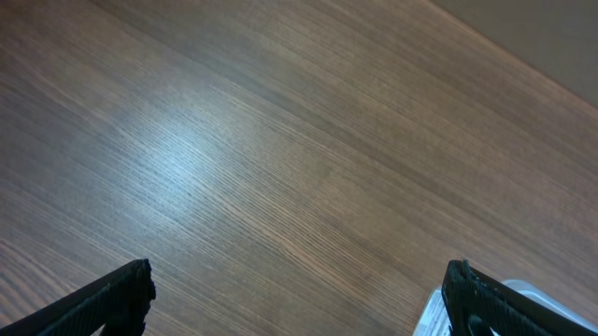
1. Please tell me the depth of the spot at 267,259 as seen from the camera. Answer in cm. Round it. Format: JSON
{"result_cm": 28}
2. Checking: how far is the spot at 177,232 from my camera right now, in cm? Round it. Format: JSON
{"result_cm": 28}
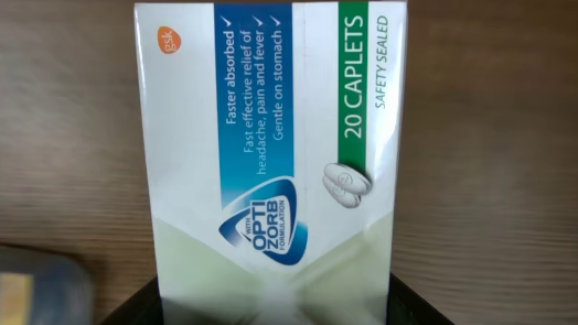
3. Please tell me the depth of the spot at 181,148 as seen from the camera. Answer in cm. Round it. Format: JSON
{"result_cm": 7}
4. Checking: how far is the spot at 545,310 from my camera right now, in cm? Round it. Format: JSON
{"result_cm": 19}
